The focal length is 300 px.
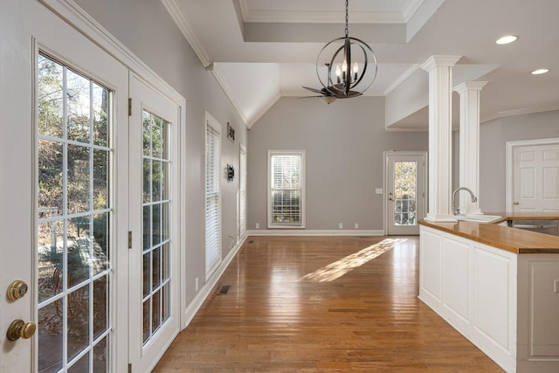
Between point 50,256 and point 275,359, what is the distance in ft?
5.62

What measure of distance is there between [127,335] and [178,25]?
2358 millimetres

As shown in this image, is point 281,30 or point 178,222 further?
point 281,30

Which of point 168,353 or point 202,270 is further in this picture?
point 202,270

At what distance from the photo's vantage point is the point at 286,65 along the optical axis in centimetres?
560

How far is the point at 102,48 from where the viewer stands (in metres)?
1.51

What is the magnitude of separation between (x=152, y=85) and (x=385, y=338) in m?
2.70

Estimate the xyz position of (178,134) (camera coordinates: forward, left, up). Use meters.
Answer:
(2.61, 0.87, 0.45)

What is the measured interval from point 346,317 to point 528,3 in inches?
119

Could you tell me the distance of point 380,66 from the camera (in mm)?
5500

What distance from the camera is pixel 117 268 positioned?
66.2 inches

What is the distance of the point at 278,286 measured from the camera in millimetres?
3844

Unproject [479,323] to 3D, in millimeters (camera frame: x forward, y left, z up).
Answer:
(2418, -1585, -1089)

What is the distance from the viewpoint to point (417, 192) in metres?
7.62

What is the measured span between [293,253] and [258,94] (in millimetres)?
3199

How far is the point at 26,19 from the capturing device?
105 centimetres

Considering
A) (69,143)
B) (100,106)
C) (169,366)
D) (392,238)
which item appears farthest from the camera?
(392,238)

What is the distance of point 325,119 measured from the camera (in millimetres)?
7617

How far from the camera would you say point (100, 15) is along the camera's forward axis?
1.48m

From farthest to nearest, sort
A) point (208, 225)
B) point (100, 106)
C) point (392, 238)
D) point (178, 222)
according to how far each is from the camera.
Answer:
point (392, 238) > point (208, 225) > point (178, 222) > point (100, 106)

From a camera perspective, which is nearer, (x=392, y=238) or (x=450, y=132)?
(x=450, y=132)

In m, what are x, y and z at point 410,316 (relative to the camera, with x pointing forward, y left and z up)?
(2.99, -1.29, -1.28)

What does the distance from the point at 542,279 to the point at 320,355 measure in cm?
162
